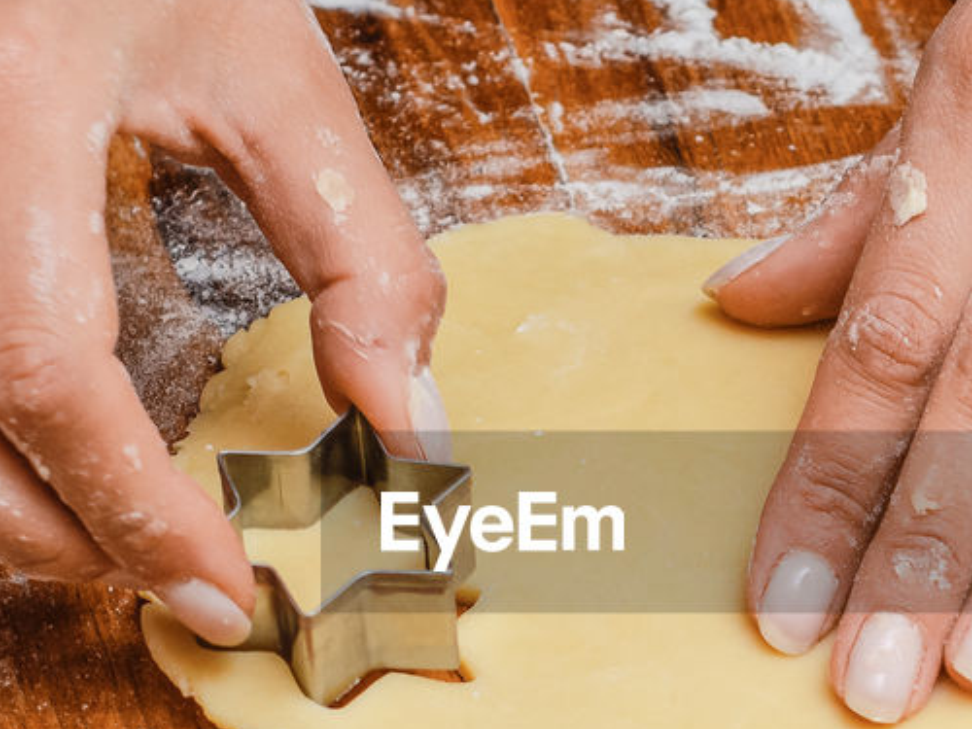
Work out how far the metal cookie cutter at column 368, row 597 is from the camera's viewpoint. 41.3 cm
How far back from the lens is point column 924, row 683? 41.6 cm
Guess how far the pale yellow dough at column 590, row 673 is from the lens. 42.5 cm
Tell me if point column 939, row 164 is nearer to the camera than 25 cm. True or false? false
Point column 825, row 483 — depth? 42.5 cm
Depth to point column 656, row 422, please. 45.7 cm
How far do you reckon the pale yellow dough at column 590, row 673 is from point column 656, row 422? 5.1 cm
